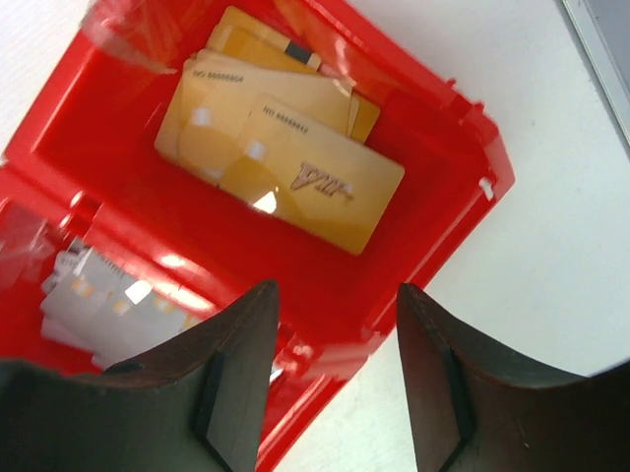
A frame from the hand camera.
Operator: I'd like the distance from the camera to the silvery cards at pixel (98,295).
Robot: 24.6 centimetres.
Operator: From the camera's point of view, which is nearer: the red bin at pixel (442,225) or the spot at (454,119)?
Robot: The spot at (454,119).
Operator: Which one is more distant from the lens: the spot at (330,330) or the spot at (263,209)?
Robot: The spot at (263,209).
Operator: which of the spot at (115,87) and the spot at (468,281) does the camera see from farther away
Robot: The spot at (468,281).
